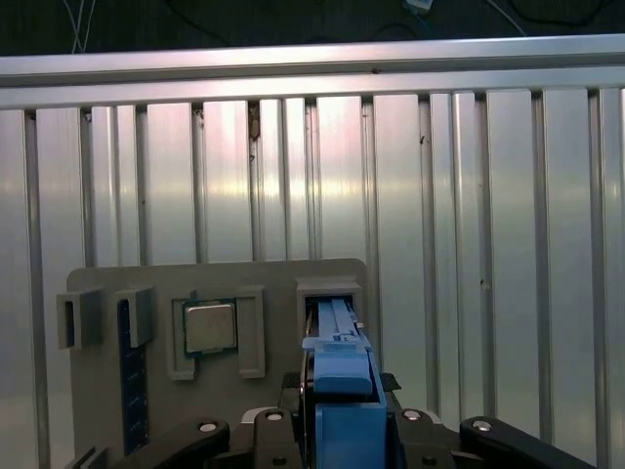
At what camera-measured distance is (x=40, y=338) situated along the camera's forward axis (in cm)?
27.4

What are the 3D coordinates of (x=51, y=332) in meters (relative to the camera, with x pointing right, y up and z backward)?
(-0.185, -0.066, -0.273)

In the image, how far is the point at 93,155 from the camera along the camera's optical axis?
0.274 m

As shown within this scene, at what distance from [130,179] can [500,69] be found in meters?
0.273

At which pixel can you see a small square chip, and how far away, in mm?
(211, 328), 255 mm

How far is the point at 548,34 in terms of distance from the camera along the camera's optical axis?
3.666 feet

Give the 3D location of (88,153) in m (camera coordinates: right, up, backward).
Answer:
(-0.161, 0.062, -0.277)

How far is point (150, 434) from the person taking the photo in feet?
0.866

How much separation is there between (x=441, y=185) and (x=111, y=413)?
28.0 cm

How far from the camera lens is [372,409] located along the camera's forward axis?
0.380 feet

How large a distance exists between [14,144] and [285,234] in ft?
0.672

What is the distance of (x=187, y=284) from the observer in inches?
10.37

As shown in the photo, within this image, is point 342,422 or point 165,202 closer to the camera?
point 342,422

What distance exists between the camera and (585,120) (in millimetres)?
270

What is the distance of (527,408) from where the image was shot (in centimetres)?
27.1

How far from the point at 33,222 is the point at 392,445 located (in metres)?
0.284

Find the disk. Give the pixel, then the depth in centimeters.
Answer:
(337, 367), 12.3 centimeters
